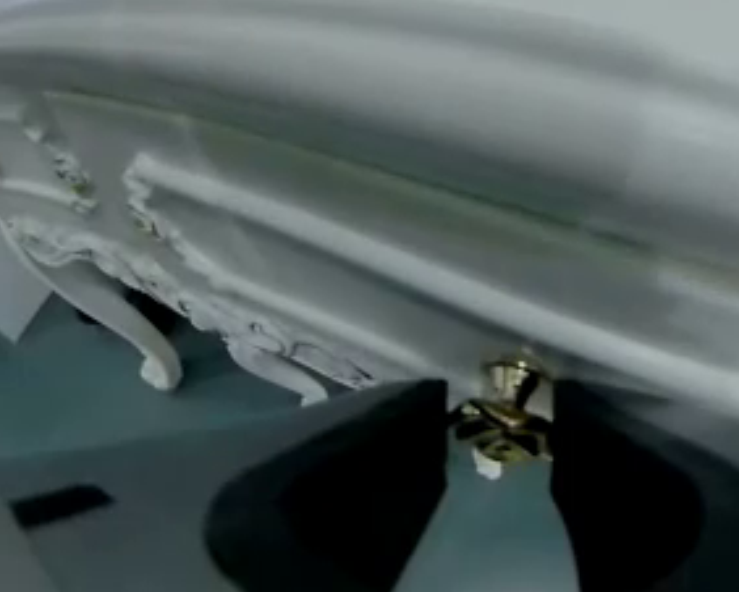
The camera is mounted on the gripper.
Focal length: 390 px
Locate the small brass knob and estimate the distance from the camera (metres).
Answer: (x=507, y=428), 0.106 m
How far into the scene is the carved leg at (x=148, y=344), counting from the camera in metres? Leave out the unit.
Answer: 0.761
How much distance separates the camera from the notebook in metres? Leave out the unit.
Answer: notebook not found
